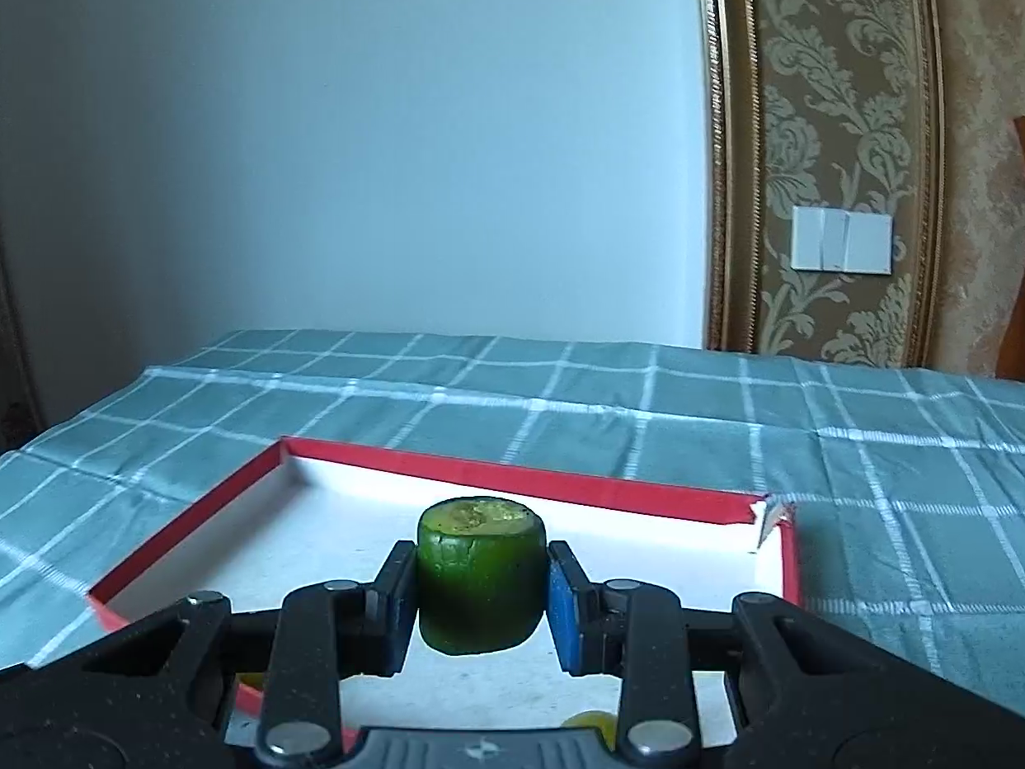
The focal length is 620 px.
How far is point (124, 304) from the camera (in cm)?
94.9
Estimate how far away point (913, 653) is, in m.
0.233
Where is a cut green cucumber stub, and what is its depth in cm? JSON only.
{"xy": [484, 564], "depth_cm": 11.8}
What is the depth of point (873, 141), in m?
0.703
